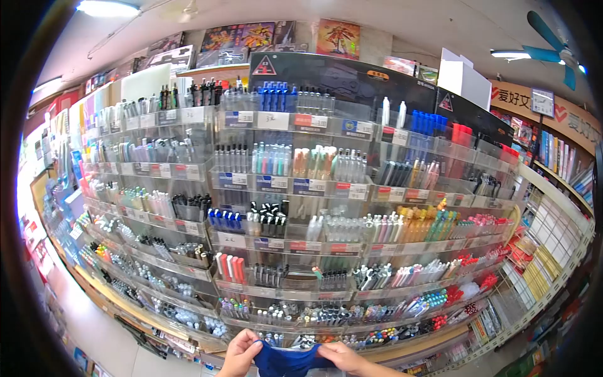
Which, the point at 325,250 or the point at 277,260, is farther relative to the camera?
the point at 277,260

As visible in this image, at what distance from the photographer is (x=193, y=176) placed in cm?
31.1

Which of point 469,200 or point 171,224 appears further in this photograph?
point 469,200

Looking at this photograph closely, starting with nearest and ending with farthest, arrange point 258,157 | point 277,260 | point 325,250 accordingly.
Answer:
point 258,157
point 325,250
point 277,260

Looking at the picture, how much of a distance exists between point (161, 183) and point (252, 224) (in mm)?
247

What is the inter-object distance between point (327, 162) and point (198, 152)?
246 mm

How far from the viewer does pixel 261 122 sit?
12.37 inches

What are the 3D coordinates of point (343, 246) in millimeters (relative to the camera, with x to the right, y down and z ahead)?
(55, 103, 335)

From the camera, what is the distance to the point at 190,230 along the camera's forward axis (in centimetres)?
31.7

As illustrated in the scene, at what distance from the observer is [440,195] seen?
339mm

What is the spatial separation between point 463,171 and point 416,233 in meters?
0.236

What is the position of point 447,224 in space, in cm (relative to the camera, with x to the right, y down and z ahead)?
(28.8, 7.6, 33.8)

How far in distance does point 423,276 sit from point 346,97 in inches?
16.81

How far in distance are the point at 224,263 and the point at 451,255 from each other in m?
0.579

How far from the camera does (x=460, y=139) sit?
0.355 meters

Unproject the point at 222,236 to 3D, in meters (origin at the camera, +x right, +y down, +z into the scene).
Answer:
(-0.168, 0.087, 0.324)

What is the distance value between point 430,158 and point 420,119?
88 mm

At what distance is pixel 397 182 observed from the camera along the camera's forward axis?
334 millimetres

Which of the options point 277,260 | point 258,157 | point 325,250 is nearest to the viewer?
point 258,157

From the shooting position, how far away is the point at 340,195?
0.334 metres

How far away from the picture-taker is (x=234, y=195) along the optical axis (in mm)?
346

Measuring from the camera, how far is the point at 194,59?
139.5cm
